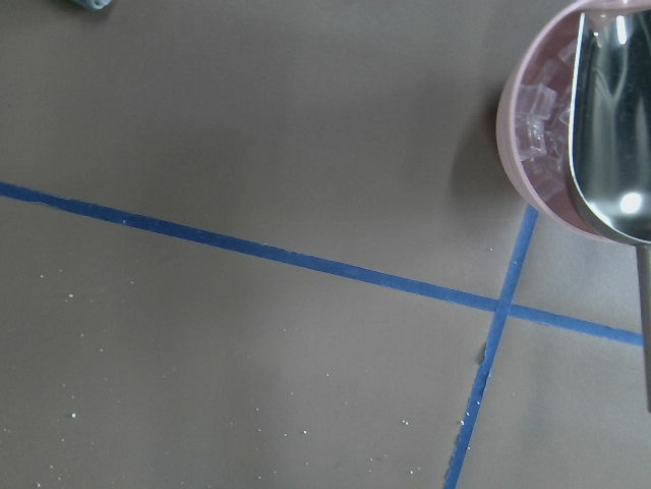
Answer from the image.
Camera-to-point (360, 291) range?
35.1 centimeters.
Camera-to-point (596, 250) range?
35.9 centimeters.
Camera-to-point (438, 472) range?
37.1 centimeters.
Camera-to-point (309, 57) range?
33.0 centimeters.
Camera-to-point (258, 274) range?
34.5 centimeters.
